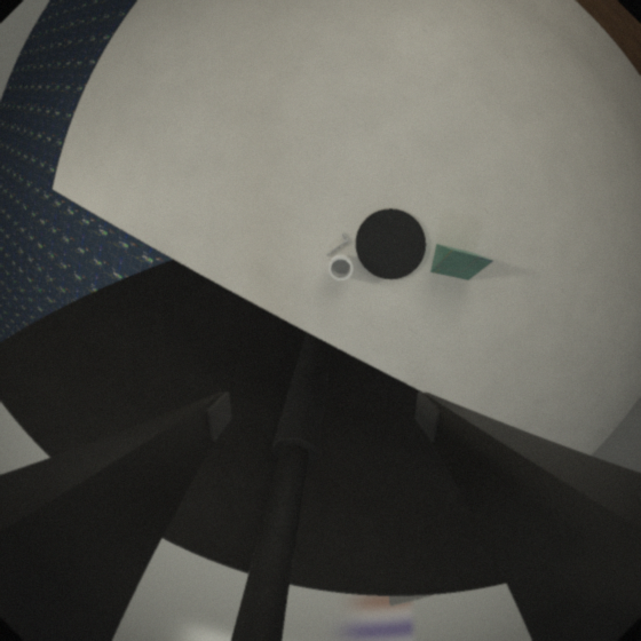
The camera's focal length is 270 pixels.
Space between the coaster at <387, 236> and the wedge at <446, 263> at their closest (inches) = 0.6
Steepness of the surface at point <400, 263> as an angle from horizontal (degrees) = 0
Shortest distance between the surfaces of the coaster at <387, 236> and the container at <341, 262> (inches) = 0.4
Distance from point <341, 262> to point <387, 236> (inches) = 2.7
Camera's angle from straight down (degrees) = 23
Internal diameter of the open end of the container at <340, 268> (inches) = 1.0
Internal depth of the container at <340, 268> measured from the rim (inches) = 0.9
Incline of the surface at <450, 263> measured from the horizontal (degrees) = 54
